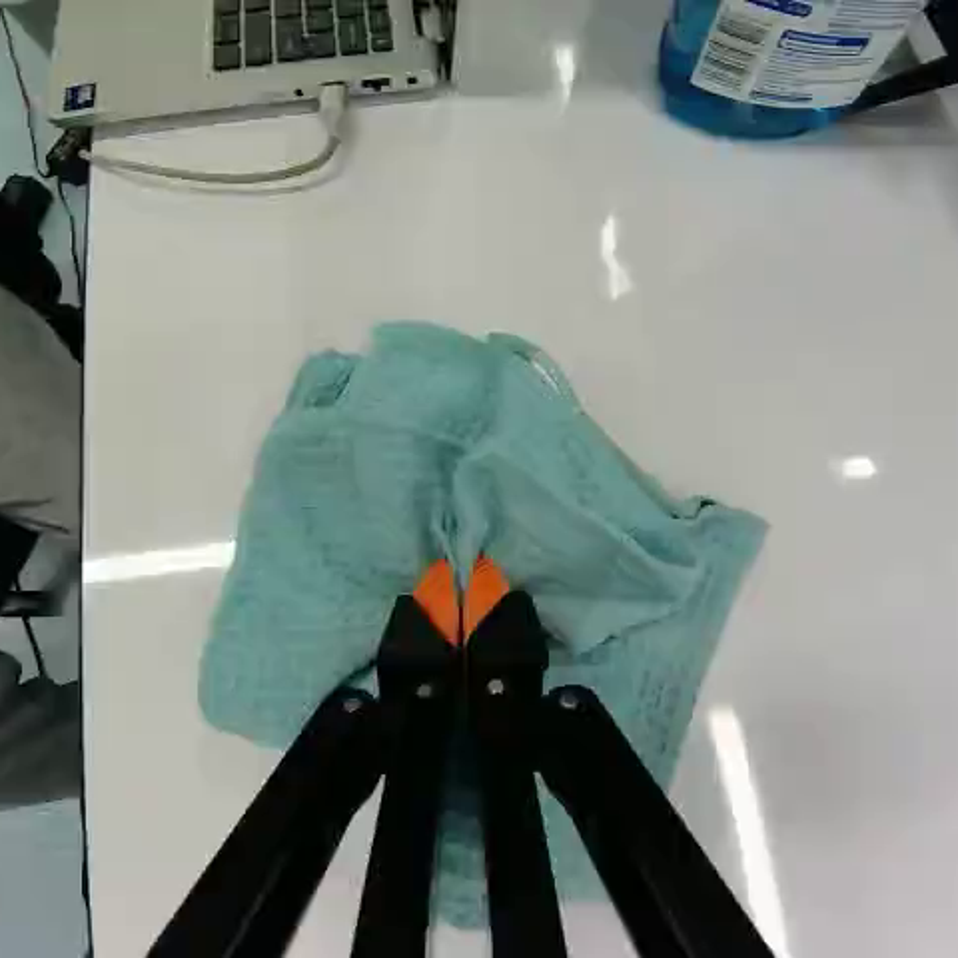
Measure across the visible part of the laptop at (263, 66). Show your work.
Actual size ≈ 22.2 cm
Opposite edges: (52, 66), (452, 66)
Size in pixels = 452 − 52 = 400 px
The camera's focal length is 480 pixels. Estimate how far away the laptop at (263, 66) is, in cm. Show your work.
Distance from the camera = focal length × actual size / size in pixels = 480 × 22.2 / 400 = 26.6 cm
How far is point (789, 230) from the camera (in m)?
0.255
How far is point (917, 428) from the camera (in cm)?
23.0
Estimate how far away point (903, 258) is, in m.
0.252
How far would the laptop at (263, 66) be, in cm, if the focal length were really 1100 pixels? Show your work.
Distance from the camera = focal length × actual size / size in pixels = 1100 × 22.2 / 400 = 61.0 cm
